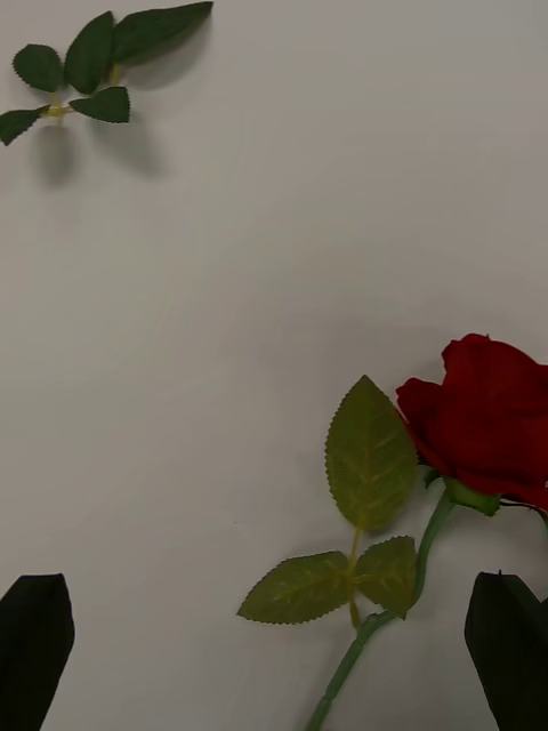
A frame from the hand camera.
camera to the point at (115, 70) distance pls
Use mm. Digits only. 276
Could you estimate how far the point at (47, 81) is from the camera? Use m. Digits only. 0.273
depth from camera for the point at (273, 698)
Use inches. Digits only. 8.4
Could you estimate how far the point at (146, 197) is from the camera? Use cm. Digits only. 26.4
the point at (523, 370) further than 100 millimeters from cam yes
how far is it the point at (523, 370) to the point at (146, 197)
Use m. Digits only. 0.219
